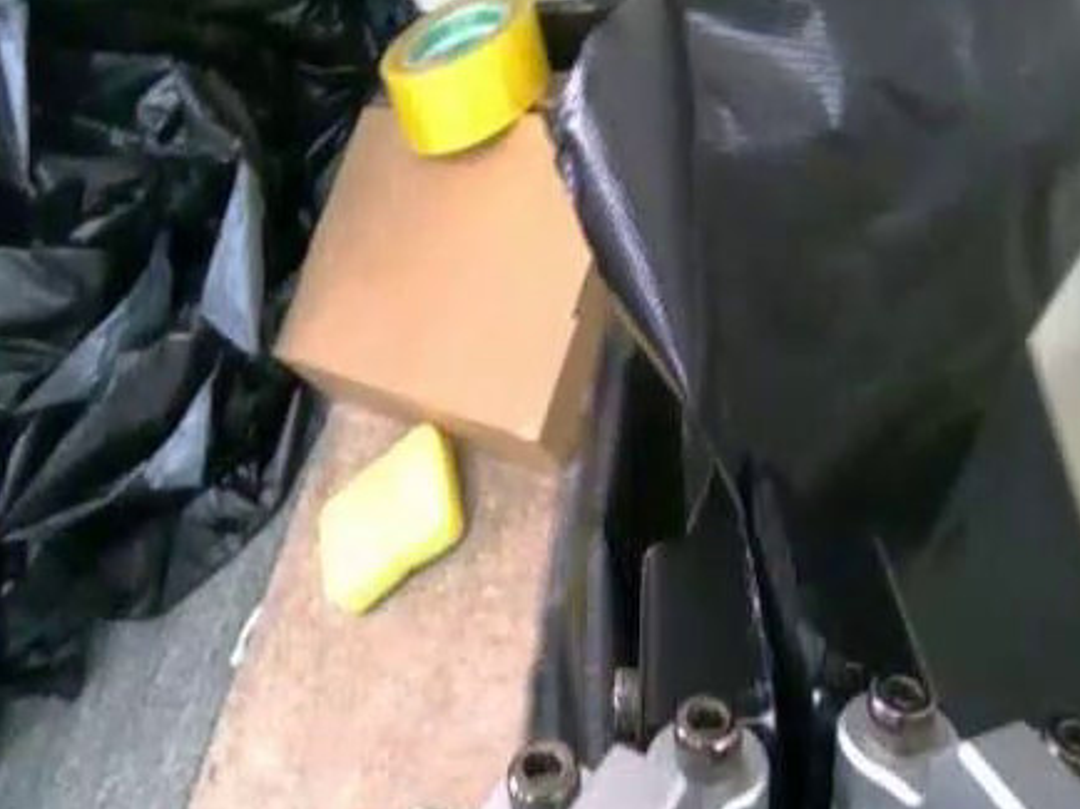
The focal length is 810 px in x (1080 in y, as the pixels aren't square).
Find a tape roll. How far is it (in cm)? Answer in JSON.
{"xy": [464, 73], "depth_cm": 57.2}
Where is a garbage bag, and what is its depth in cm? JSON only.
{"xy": [123, 88], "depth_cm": 58.7}
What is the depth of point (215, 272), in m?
0.629
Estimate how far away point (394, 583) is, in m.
0.581
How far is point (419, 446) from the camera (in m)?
0.579
